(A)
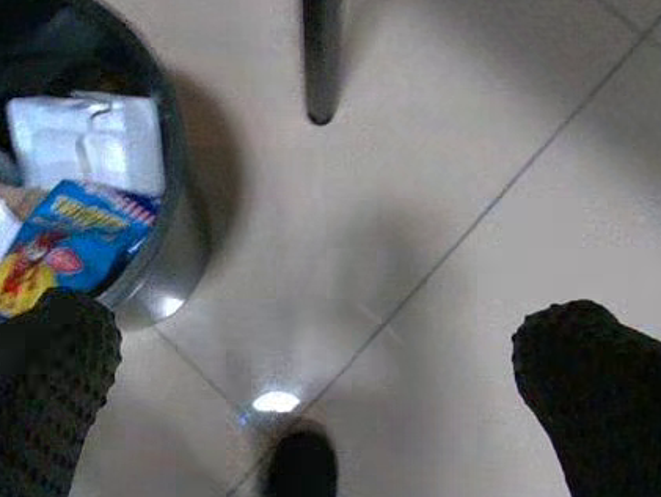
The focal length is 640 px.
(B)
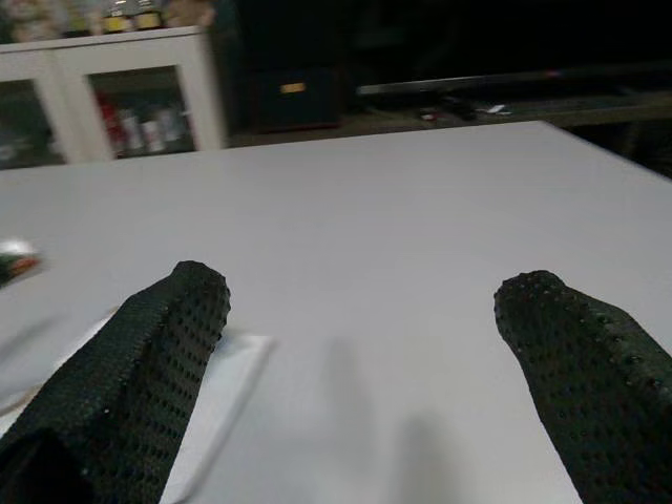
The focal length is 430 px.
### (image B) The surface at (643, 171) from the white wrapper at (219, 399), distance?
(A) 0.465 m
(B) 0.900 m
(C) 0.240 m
(A)

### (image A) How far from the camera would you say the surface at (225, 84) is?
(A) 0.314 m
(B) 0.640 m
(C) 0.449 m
(B)

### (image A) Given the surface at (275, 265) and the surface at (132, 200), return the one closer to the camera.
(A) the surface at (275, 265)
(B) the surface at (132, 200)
(B)

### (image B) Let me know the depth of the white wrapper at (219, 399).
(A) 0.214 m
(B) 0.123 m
(A)

